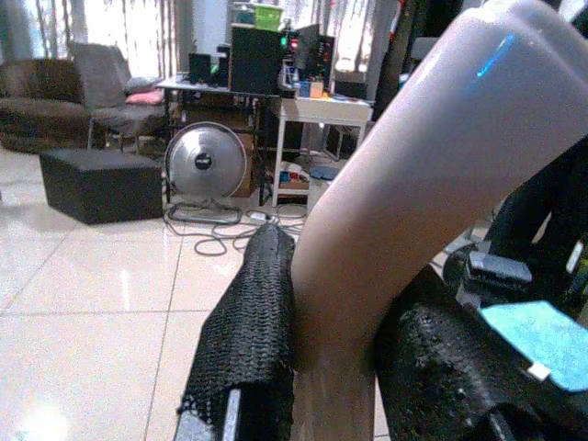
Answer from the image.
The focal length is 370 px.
### Distance from camera to pixel (394, 275): does it exceed 90 millimetres?
Nope.

### how far away is pixel (413, 370) from the camera in this shot
Roughly is fine. Write numbers in words.
Sixty millimetres.

### From where the camera stands, is pixel (421, 367) or pixel (544, 365) closer?
Pixel (421, 367).

